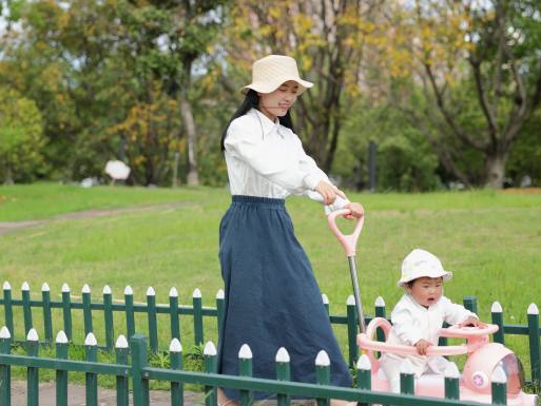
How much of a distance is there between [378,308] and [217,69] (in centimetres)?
2373

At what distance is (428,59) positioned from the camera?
79.1 feet

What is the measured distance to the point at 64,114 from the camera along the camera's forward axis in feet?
126

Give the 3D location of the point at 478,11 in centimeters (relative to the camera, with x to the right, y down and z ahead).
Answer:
(535, -494, 2516)

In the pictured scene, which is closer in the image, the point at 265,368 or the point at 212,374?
the point at 212,374

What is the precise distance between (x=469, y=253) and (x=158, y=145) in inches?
1237

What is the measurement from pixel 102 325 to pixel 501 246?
15.5 feet

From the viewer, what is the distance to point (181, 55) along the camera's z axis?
29.2 meters

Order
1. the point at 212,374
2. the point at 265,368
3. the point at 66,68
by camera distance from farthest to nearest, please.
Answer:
the point at 66,68
the point at 265,368
the point at 212,374

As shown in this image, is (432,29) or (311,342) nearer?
(311,342)

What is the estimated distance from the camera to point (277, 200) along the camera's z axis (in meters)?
4.64

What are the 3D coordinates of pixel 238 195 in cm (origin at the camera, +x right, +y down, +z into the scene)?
(-15, -4, 465)

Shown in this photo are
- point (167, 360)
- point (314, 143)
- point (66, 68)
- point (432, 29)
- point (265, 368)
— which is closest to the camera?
point (265, 368)

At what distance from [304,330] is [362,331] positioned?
0.90ft

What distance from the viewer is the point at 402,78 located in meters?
29.1

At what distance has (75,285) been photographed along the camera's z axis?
31.6 feet

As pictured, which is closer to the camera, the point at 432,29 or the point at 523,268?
the point at 523,268

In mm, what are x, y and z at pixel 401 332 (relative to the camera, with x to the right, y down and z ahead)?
(574, 570, 4285)

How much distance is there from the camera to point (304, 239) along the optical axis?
11748mm

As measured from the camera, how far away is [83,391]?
18.4ft

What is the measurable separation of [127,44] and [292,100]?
97.6 feet

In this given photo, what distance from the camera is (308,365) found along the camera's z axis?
15.0 ft

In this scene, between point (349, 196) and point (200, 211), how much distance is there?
8.85 feet
